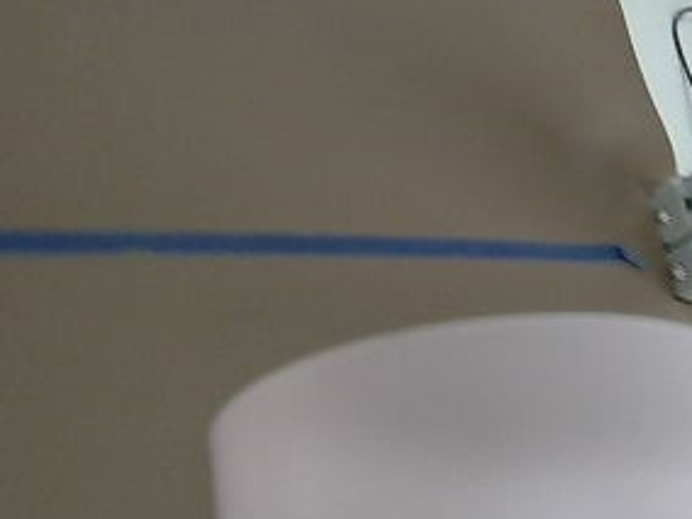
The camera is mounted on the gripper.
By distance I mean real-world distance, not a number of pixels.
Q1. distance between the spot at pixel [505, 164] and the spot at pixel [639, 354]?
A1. The segment joining the spot at pixel [505, 164] and the spot at pixel [639, 354] has a length of 404mm.

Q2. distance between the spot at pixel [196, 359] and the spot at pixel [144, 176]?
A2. The segment joining the spot at pixel [196, 359] and the spot at pixel [144, 176] has a length of 80mm.

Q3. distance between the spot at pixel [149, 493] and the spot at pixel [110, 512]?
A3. The segment joining the spot at pixel [149, 493] and the spot at pixel [110, 512] has a length of 16mm.

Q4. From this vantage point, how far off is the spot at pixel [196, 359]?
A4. The camera sees the spot at pixel [196, 359] at a depth of 449mm.

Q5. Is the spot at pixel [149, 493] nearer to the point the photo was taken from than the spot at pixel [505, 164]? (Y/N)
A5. Y

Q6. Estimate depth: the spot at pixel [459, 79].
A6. The distance from the camera to the spot at pixel [459, 79] is 579mm.

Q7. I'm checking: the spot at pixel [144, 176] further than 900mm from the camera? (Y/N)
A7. N

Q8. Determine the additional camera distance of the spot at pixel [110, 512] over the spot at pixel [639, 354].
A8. Along the optical axis, the spot at pixel [110, 512] lies beyond the spot at pixel [639, 354] by 239mm.

